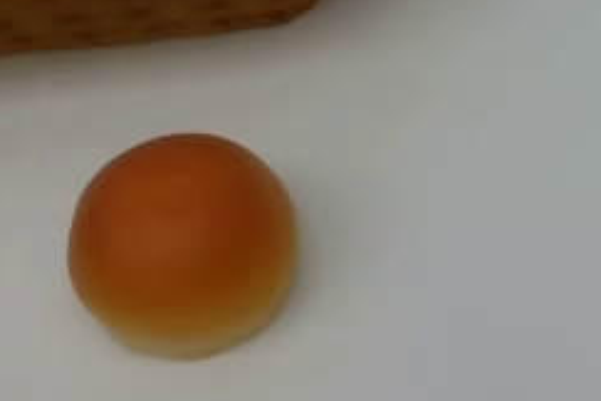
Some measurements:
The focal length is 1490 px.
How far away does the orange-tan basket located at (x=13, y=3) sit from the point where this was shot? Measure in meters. Relative to the camera, the orange-tan basket located at (x=13, y=3) sits at a depth of 0.509 m.
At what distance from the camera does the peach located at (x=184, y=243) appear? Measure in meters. In this image, the depth of the peach located at (x=184, y=243) is roughly 0.422 m.
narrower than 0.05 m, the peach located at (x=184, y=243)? no
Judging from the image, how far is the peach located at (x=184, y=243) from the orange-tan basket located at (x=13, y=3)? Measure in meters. As the crow flies, the peach located at (x=184, y=243) to the orange-tan basket located at (x=13, y=3) is 0.137 m.
